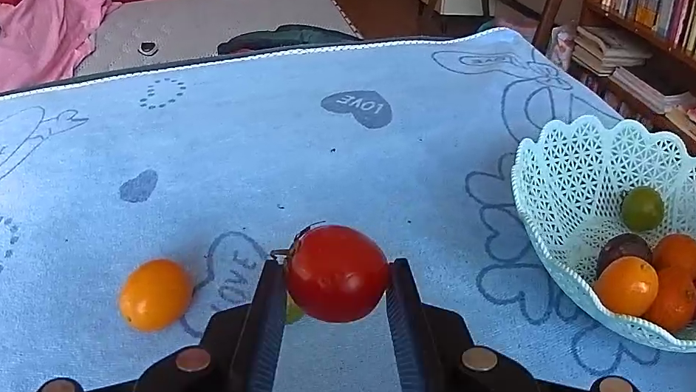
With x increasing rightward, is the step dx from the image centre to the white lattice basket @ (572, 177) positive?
Yes
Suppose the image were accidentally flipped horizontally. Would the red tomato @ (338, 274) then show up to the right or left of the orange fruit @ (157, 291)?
Left
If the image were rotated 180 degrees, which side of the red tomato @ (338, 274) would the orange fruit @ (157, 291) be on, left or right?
Right
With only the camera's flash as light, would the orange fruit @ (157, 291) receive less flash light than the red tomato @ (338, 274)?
Yes
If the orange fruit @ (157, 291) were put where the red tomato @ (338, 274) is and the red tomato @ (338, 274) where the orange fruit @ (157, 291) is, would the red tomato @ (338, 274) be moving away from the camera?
Yes
